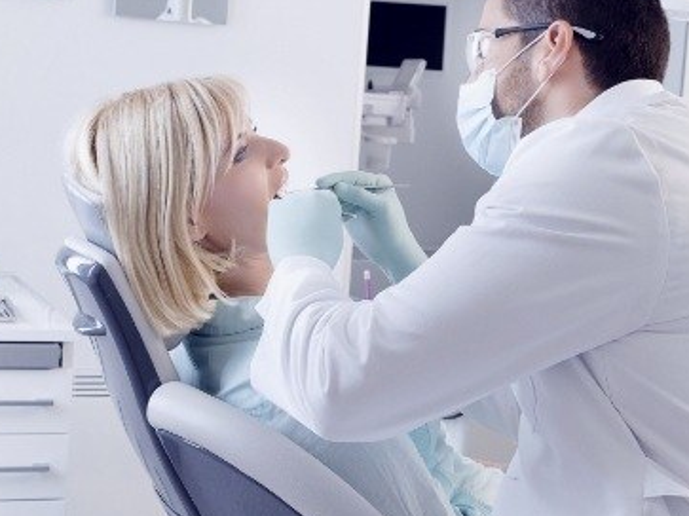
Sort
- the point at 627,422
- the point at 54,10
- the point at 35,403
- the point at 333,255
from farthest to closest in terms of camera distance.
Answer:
1. the point at 54,10
2. the point at 35,403
3. the point at 333,255
4. the point at 627,422

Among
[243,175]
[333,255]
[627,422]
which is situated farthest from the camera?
[243,175]

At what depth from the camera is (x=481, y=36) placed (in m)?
1.57

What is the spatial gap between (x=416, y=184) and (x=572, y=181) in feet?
16.1

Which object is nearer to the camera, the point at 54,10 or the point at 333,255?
the point at 333,255

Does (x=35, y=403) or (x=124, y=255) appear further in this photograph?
(x=35, y=403)

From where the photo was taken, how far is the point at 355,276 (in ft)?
15.9

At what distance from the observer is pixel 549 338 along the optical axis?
119 cm

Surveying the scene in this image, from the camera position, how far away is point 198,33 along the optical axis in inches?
124

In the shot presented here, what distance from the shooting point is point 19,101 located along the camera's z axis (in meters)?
3.05

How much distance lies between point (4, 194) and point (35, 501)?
87cm

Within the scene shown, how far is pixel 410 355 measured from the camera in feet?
3.92

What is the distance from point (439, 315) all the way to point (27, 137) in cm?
204

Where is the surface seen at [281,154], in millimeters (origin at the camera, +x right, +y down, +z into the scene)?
(-81, -134, 1883)

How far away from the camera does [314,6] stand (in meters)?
3.20

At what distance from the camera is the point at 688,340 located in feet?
3.98

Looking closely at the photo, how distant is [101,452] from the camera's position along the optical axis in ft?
10.5

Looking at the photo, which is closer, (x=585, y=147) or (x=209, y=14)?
(x=585, y=147)

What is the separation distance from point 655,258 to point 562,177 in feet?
0.34

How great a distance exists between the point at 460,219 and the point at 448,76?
62 centimetres

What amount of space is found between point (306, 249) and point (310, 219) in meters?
0.03

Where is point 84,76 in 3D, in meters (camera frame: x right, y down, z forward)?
(-0.55, -0.38, 3.08)

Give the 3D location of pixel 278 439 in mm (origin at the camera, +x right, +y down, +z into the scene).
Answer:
(-63, 174, 1399)
